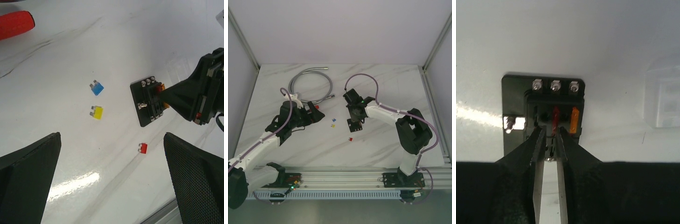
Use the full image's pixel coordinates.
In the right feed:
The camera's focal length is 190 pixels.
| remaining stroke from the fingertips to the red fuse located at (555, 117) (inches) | 0.4 |
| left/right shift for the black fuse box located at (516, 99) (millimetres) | 27 to the left |
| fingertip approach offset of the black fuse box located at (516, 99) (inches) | 1.2 |
